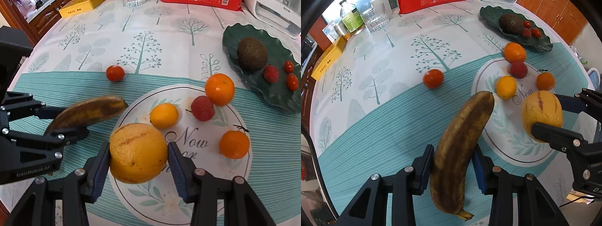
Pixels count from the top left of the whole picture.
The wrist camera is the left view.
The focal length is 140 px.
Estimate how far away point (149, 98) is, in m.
0.21
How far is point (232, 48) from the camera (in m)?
0.21
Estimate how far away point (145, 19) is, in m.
0.32
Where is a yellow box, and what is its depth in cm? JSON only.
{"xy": [81, 5], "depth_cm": 40.9}
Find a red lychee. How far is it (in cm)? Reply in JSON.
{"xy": [203, 108], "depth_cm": 16.1}
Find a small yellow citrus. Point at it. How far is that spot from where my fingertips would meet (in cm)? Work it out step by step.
Where the fingertips would meet: pixel (140, 146), depth ~ 12.9 cm
Small yellow citrus: pixel (164, 115), depth ~ 16.6 cm
Ahead = object depth - fingertip depth = 16.6 - 12.9 = 3.7 cm
Right of the fingertips ~ 2.9 cm
Down from the fingertips ~ -2.7 cm
Straight-line distance = sqrt(ahead**2 + right**2 + down**2) = sqrt(3.7**2 + 2.9**2 + (-2.7)**2) = 5.4 cm
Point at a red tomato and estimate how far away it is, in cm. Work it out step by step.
Pixel: (115, 73)
Edges: (105, 73), (125, 73)
Apparent size = 125 - 105 = 20 px
Physical size ~ 3.2 cm
Distance from the camera = focal length * physical size / apparent size = 140 * 3.2 / 20 = 22.4 cm
